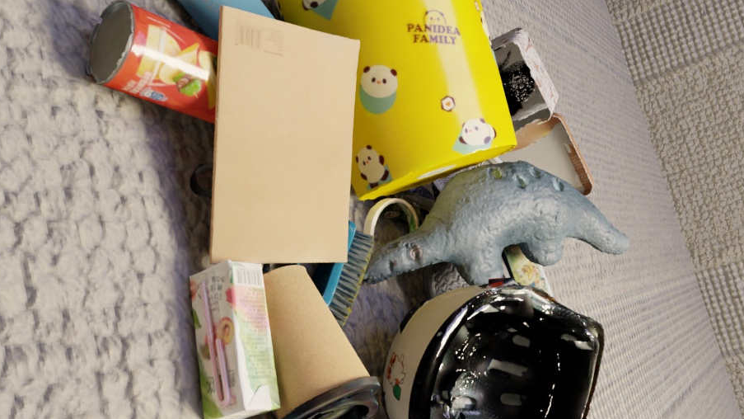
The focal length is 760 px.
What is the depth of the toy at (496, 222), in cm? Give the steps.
Edges: (364, 281), (612, 225)
Physical size parallel to the image plane ≈ 29.6 cm
Apparent size = sqrt((612 - 364)^2 + (281 - 225)^2) = 254 px
Distance from the camera = focal length * physical size / apparent size = 760 * 29.6 / 254 = 88.6 cm
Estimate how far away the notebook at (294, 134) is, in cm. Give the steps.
Edges: (290, 23), (278, 263)
Physical size parallel to the image plane ≈ 21.2 cm
Apparent size = sqrt((290 - 278)^2 + (263 - 23)^2) = 240 px
Distance from the camera = focal length * physical size / apparent size = 760 * 21.2 / 240 = 67.1 cm
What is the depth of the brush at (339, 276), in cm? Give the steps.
Edges: (370, 234), (336, 321)
Physical size parallel to the image plane ≈ 9.2 cm
Apparent size = sqrt((370 - 336)^2 + (321 - 234)^2) = 93 px
Distance from the camera = focal length * physical size / apparent size = 760 * 9.2 / 93 = 75.2 cm
